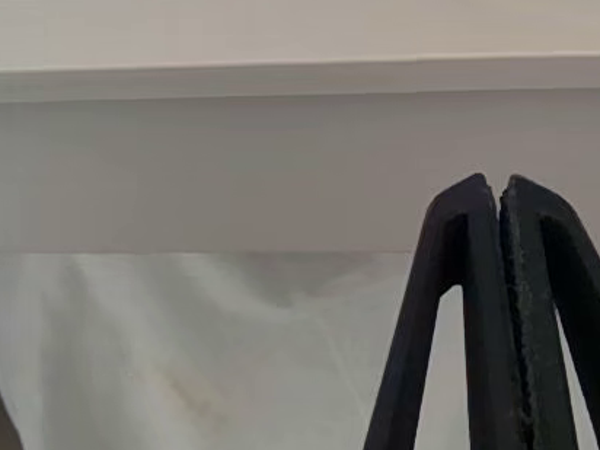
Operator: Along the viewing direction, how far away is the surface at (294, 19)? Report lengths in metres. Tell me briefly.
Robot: Roughly 0.364 m from the viewpoint.
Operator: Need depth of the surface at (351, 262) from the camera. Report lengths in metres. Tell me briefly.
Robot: It's 0.565 m away.
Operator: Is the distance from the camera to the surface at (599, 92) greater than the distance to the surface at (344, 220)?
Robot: No.
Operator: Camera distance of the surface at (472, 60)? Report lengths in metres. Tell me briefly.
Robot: Roughly 0.327 m.
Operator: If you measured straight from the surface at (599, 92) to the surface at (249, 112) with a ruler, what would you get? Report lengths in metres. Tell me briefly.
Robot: ~0.130 m
